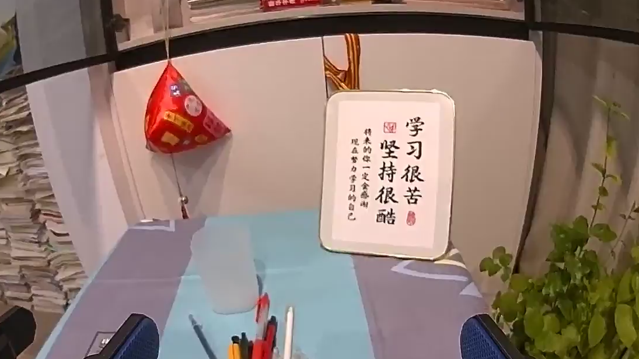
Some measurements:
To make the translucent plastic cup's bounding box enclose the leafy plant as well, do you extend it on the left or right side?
right

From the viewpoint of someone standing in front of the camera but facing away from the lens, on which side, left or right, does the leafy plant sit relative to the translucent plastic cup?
right

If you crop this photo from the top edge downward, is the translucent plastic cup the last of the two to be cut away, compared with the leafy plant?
no

